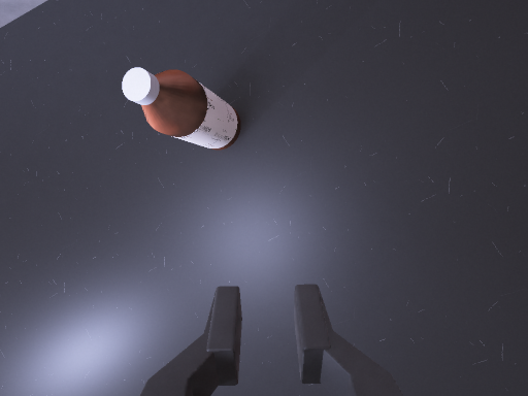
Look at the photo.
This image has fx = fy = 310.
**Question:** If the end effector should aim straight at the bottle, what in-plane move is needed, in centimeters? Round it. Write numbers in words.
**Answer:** Left: eight centimetres; up: four centimetres

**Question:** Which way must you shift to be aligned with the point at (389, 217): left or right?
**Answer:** Right

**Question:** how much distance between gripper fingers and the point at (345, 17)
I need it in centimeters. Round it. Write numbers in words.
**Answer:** Forty centimetres

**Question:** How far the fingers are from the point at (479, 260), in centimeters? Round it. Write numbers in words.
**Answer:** Thirty-four centimetres

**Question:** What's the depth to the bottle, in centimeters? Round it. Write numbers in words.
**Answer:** Thirty-one centimetres

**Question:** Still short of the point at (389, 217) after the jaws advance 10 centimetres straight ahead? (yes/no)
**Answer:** Yes

